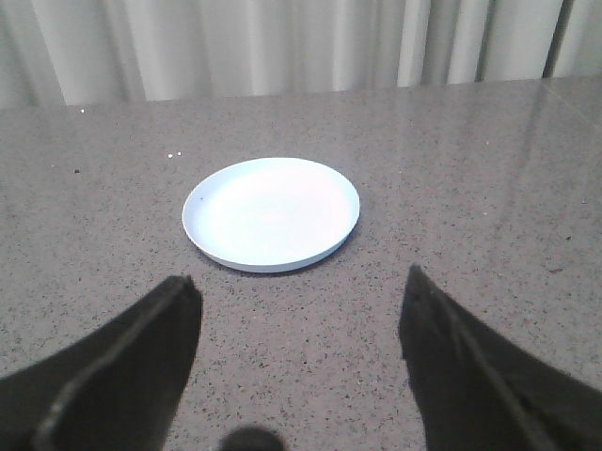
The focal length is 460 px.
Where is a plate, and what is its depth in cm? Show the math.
Position in the image: (266, 215)
Endpoints: (182, 215), (358, 215)
Size in pixels = 358 − 182 = 176 px
Physical size ≈ 18.1 cm
Distance = focal length × physical size ÷ size in pixels = 460 × 18.1 ÷ 176 = 47.3 cm
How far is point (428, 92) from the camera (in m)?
0.740
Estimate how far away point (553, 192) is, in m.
0.510
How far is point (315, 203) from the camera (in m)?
0.514
